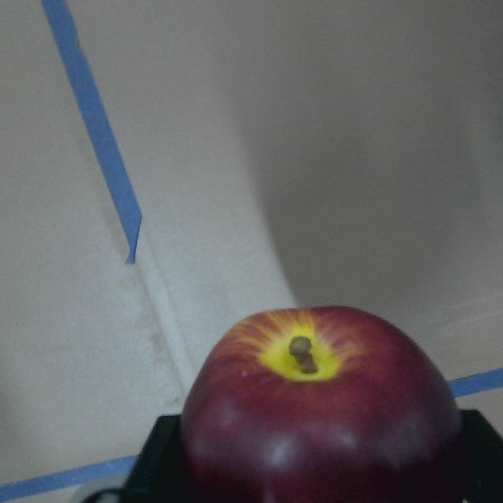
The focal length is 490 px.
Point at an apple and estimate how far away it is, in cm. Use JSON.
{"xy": [315, 403], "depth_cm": 12.1}
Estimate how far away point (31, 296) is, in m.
0.225
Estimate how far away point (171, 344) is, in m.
0.230
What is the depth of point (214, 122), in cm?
20.1
